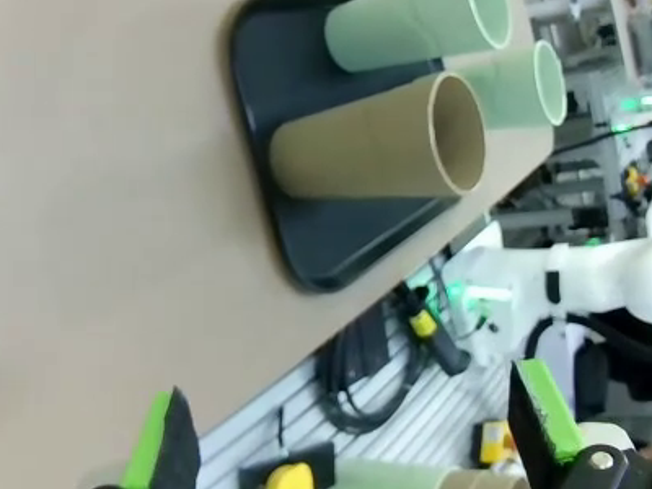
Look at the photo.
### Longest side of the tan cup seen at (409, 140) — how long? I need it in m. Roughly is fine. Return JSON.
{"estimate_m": 0.17}

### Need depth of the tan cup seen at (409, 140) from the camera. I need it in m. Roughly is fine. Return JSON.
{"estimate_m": 0.38}

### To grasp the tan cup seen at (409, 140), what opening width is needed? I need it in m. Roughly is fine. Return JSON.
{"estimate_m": 0.07}

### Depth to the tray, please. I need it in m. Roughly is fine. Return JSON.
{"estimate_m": 0.51}

